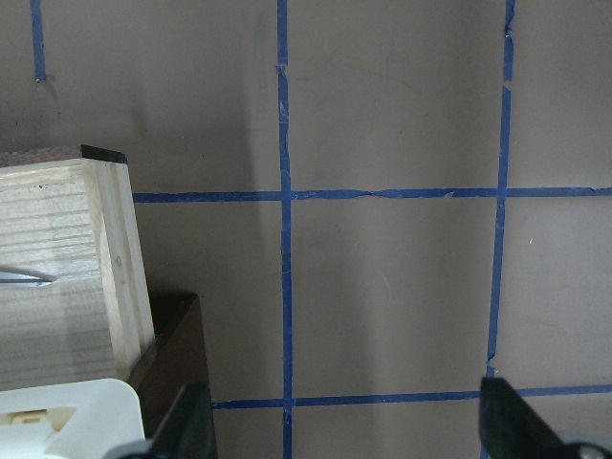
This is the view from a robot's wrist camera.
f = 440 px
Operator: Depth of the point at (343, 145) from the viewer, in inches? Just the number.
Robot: 18.7
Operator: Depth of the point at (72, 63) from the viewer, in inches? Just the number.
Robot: 17.5
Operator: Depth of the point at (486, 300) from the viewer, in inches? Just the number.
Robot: 20.1
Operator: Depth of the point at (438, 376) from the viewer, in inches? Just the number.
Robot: 20.6
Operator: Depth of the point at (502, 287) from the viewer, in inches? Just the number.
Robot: 20.1
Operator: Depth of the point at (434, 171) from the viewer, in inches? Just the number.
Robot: 19.1
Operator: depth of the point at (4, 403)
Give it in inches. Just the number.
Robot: 10.0
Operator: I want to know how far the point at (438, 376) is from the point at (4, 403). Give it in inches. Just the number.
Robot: 16.9
